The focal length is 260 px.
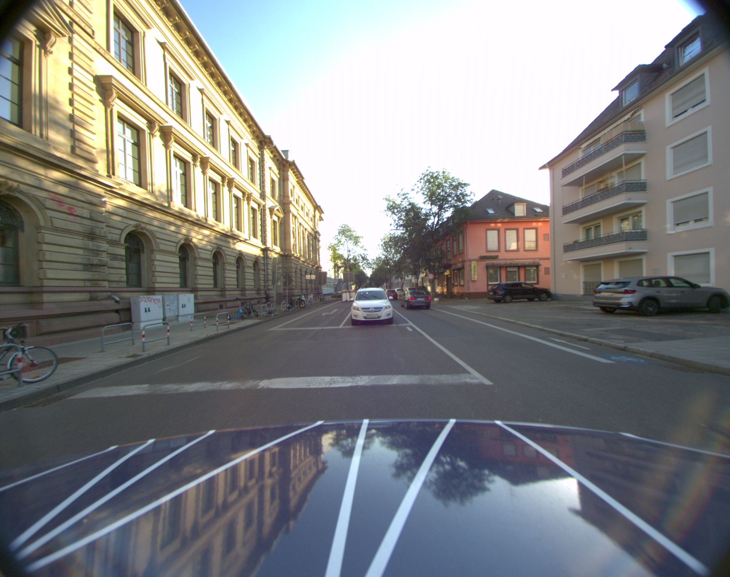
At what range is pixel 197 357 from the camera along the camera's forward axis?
723cm

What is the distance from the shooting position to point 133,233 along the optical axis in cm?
1121

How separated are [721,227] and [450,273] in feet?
70.3

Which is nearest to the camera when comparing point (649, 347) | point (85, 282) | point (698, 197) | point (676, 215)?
point (649, 347)

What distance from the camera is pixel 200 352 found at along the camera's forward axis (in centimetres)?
770

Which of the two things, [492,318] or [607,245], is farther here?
[607,245]

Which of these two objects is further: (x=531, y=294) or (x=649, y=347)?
(x=531, y=294)

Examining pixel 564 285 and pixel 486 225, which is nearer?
pixel 564 285

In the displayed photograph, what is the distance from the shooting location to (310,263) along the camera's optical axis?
38.9 meters

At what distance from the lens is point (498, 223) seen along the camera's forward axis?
27.1 meters

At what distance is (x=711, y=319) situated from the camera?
964 cm

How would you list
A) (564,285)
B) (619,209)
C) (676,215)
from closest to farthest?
(676,215), (619,209), (564,285)

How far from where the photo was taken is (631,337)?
305 inches

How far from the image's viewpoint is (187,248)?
14.7m

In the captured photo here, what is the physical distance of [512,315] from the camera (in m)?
14.0

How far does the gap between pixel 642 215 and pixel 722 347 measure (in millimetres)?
11570

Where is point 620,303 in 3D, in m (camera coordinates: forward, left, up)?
(10.55, -10.45, -0.52)

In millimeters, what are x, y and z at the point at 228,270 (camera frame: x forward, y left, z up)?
(18437, 9909, 1460)

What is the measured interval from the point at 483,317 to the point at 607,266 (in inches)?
374

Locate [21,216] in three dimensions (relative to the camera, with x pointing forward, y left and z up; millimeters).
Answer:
(7493, 10087, 2191)

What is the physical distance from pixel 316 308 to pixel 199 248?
11.6 meters

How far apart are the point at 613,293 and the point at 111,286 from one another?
67.1ft

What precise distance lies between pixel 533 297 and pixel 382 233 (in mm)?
34313
